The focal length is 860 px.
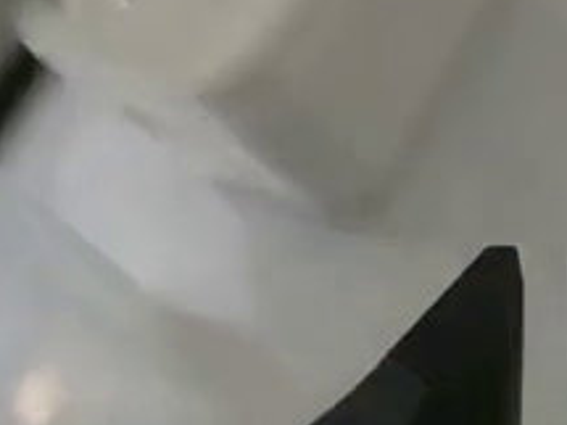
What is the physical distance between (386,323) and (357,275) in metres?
0.026

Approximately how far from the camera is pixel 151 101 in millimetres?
320

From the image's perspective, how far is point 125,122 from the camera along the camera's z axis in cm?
47.6

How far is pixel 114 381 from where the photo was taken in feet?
1.275

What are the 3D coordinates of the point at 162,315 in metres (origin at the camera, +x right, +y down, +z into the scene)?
(-0.049, 0.044, 0.394)

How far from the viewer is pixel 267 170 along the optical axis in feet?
1.112

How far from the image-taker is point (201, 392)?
1.187 ft

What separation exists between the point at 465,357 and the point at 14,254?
41.8 centimetres

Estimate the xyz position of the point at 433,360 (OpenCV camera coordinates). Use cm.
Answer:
(1.3, 1.3, 7.4)

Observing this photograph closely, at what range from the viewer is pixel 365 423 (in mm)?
66

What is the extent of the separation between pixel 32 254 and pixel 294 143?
0.189m

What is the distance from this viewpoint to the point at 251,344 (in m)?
0.361

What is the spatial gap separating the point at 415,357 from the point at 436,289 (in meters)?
0.257

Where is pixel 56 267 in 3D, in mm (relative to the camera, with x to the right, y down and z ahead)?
(-104, 25, 444)

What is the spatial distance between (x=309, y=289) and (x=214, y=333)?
45 millimetres

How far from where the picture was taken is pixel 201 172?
424 millimetres

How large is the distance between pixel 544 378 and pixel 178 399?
0.498 feet

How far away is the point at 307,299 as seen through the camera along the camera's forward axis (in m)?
0.357
